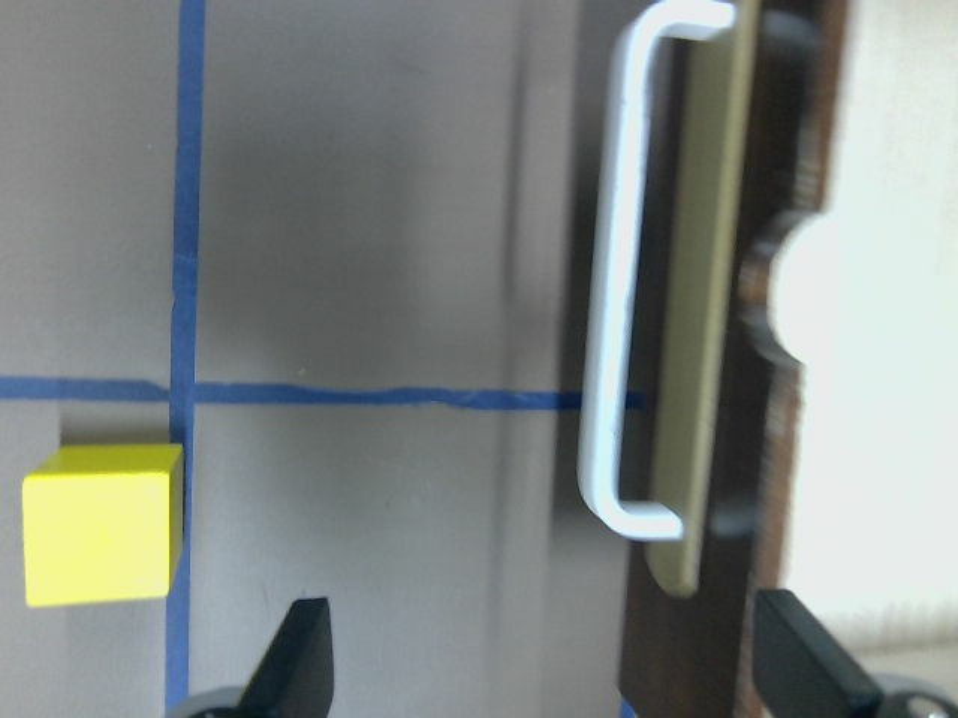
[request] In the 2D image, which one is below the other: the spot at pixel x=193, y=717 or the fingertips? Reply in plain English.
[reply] In the 2D image, the spot at pixel x=193, y=717 is below the fingertips.
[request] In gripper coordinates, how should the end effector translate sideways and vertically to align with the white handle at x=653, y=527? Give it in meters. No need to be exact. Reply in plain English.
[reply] In the gripper's frame, pointing the fingers straight at the white handle at x=653, y=527 calls for a shift of 0.06 meters to the right and 0.03 meters down.
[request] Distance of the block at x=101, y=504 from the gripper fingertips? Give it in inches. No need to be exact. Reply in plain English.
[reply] From the fingertips, the distance to the block at x=101, y=504 comes to 8 inches.
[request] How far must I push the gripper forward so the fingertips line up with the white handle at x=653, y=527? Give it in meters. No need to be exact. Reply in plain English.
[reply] Counting only the direction the gripper points, the white handle at x=653, y=527 is ahead of the jaw tips by 0.14 meters.
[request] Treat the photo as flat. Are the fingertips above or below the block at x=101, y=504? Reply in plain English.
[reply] The fingertips appear below the block at x=101, y=504 in the photo.
